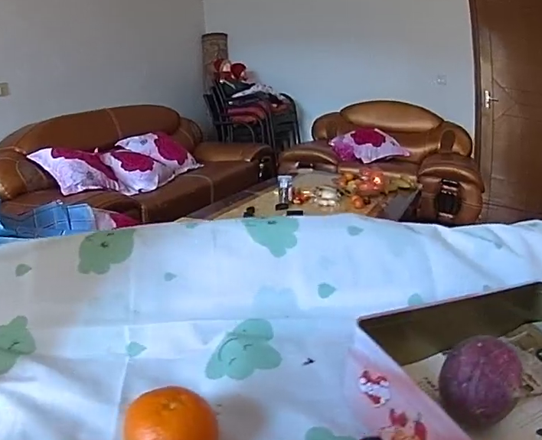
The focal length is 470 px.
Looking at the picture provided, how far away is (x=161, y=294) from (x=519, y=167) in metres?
4.396

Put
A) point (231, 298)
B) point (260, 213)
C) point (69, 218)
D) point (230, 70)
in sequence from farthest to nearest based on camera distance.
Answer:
point (230, 70) > point (260, 213) > point (69, 218) > point (231, 298)

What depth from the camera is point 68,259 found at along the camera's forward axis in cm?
34.2

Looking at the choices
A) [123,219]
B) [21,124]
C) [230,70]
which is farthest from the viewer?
[230,70]

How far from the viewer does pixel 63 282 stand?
1.079ft

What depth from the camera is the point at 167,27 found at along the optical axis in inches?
157.82

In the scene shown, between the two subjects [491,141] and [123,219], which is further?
[491,141]

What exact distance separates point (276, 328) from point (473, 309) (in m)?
0.144

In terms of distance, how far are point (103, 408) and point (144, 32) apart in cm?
399.6

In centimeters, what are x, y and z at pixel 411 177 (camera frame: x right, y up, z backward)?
(96.1, 30.7, -309.0)

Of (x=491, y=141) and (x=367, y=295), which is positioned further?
(x=491, y=141)

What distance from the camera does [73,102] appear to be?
3.025 meters

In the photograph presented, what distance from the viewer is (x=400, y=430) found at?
20.8cm

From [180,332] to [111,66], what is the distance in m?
3.485

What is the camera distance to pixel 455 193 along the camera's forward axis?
3.127 metres

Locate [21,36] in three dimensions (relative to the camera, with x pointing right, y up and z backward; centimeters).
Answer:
(-150.7, 127.2, -257.3)

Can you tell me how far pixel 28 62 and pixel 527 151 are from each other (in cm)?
411.8

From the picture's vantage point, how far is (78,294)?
325 mm

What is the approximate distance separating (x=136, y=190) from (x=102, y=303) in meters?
2.280

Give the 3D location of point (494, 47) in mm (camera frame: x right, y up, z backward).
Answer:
(2120, 1622, -3760)

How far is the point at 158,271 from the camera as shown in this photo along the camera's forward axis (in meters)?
0.347

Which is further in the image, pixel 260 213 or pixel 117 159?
pixel 117 159

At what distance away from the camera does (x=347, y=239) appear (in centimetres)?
37.7
